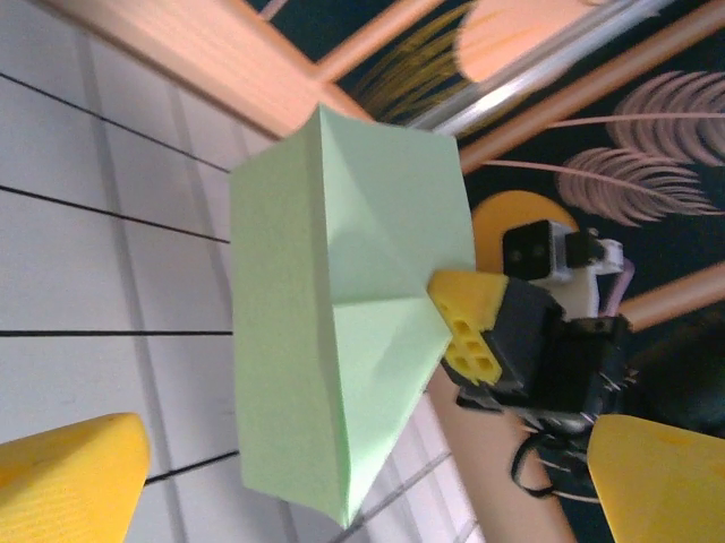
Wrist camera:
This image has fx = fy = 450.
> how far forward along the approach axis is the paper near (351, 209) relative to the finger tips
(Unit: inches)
5.7
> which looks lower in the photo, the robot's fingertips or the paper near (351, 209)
the robot's fingertips
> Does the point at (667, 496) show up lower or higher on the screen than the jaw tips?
lower
